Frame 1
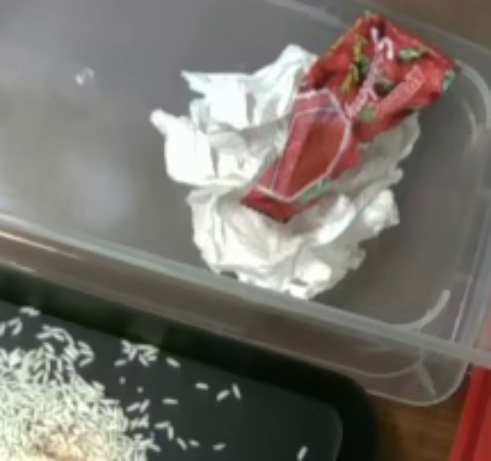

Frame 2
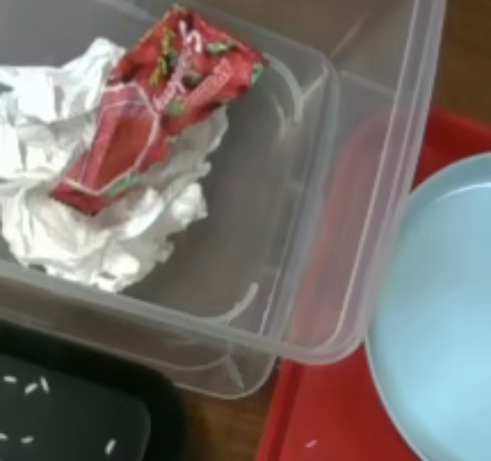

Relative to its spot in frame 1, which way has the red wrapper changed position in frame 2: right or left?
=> Left
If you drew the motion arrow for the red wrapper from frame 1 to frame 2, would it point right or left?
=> Left
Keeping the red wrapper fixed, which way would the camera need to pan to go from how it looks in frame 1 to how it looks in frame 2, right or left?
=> Right
